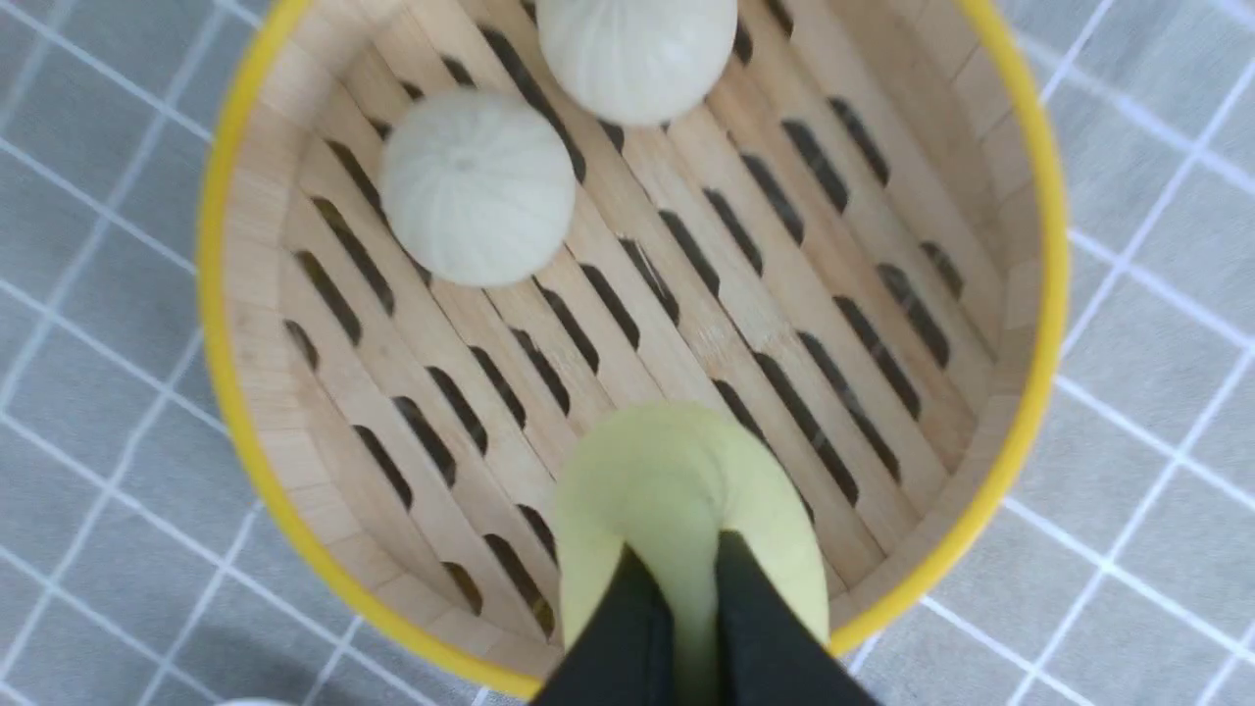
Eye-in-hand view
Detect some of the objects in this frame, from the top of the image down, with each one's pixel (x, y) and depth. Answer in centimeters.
1. white round object: [626, 62]; 22.4 cm
2. white round object: [478, 187]; 23.2 cm
3. round bamboo steamer basket: [853, 253]; 25.0 cm

